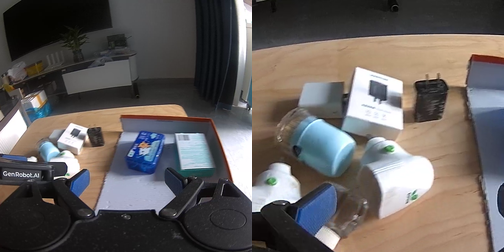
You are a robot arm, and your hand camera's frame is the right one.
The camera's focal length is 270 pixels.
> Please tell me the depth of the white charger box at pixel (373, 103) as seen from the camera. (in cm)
27.9
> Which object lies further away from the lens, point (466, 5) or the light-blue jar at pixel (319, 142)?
point (466, 5)
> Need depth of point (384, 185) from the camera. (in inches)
7.8
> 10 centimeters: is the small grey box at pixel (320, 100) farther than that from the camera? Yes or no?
yes
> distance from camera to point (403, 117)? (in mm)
311
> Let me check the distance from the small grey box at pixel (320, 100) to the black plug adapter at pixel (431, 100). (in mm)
120
